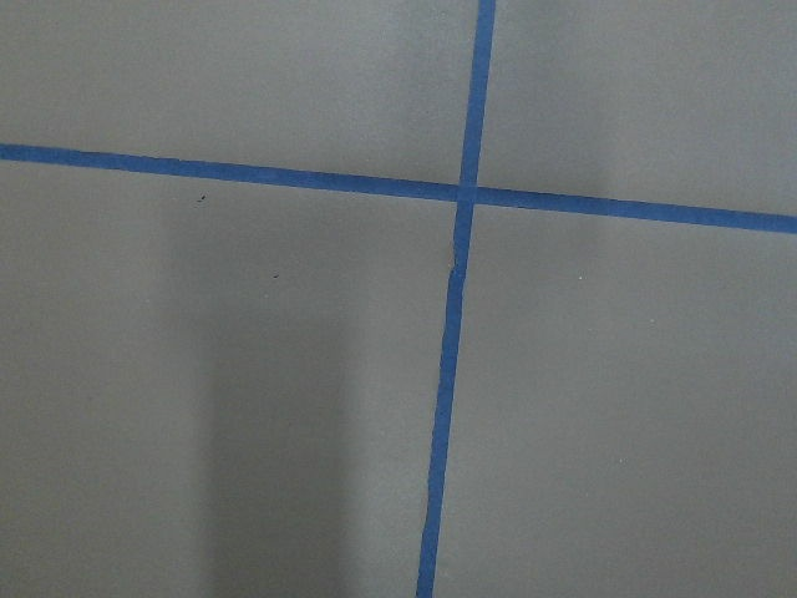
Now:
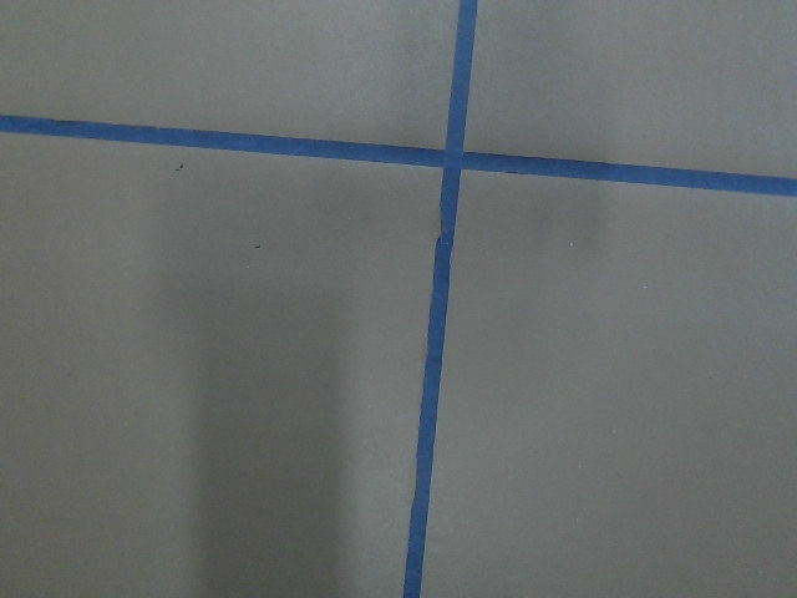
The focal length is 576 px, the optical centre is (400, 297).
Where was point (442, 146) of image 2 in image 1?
[456, 181]
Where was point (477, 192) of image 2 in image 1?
[489, 226]
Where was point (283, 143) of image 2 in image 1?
[302, 177]
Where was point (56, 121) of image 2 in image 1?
[81, 152]
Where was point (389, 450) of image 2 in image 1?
[401, 476]
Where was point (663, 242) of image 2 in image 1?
[669, 276]
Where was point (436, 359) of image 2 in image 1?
[448, 387]
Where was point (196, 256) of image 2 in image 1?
[215, 284]
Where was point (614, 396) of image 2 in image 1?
[621, 425]
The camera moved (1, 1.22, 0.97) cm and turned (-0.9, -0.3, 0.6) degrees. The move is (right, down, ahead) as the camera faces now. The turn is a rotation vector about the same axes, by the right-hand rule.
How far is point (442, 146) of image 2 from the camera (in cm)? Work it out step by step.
Match in image 1: (456, 181)
Lens distortion: small
With the camera's turn undone = (456, 181) rotated by (0.9, 0.3, -0.6) degrees = (458, 171)
Shift in y = 171 - 146 = 25 px
Pixels from centre = 171 - 297 = -126 px
Depth = (focal length × move down - pixels from centre × move ahead) / shift = (576 × 1.22 - (-126) × 0.97) / 25 = (702.72 - (-122.22)) / 25 = 824.94 / 25 = 33.0 cm
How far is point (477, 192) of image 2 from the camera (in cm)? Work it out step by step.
Match in image 1: (489, 226)
Lens distortion: small
With the camera's turn undone = (489, 226) rotated by (0.9, 0.3, -0.6) degrees = (491, 216)
Shift in y = 216 - 192 = 24 px
Pixels from centre = 216 - 297 = -81 px
Depth = (focal length × move down - pixels from centre × move ahead) / shift = (576 × 1.22 - (-81) × 0.97) / 24 = (702.72 - (-78.57)) / 24 = 781.29 / 24 = 32.6 cm
